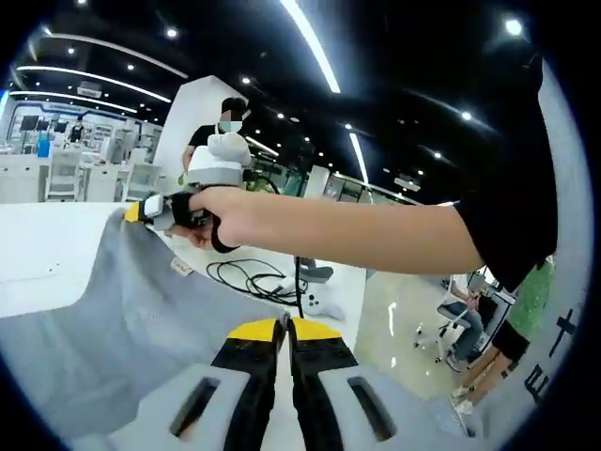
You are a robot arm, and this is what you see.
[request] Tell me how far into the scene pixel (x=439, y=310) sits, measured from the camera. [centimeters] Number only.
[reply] 146.4
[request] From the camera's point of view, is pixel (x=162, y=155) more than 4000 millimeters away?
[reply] nope
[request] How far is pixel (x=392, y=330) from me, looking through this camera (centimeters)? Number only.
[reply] 185.6
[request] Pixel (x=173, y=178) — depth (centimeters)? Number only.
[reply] 256.9
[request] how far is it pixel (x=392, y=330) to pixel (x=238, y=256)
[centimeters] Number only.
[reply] 206.7
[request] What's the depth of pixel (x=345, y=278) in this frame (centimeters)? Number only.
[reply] 86.3
